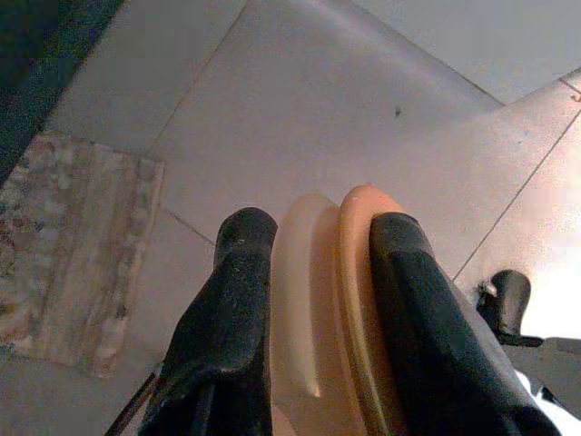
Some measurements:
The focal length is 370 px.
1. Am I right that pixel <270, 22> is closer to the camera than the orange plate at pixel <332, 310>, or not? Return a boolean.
false
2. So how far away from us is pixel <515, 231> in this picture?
around 64 centimeters
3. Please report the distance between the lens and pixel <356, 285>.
around 7 centimeters
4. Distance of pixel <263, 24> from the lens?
around 68 centimeters
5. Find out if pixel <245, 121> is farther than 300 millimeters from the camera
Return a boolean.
true
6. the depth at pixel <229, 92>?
around 68 centimeters
